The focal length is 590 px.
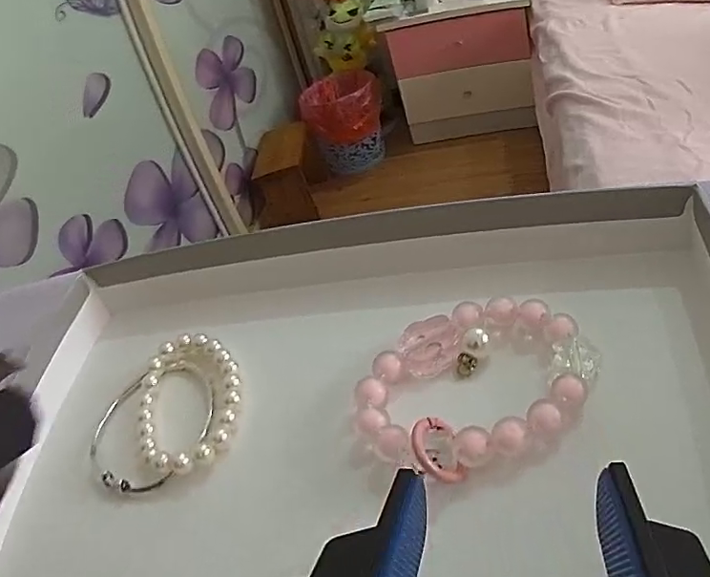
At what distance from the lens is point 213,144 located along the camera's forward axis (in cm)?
158.6

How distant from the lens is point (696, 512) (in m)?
0.144

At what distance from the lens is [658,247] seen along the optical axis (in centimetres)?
22.2

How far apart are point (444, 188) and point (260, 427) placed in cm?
152.5

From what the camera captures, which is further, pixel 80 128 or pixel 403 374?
pixel 80 128

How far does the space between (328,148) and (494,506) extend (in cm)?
176.4

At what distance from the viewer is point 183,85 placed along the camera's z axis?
4.759ft

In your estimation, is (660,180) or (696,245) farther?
(660,180)

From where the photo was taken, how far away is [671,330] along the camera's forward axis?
7.73 inches

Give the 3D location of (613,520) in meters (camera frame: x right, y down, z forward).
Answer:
(0.045, 0.042, 0.092)

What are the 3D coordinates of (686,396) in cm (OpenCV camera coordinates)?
(11.1, 3.6, 17.4)

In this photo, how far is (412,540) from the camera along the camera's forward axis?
3.93 inches

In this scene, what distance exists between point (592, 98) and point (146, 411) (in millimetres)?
996

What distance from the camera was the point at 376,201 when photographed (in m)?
1.755

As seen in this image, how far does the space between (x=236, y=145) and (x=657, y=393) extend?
1.652m

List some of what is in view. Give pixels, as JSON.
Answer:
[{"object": "pink bead bracelet", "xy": [486, 384]}, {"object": "pearl bracelet", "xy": [195, 408]}]

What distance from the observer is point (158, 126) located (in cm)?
138.6

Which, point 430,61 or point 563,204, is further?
point 430,61
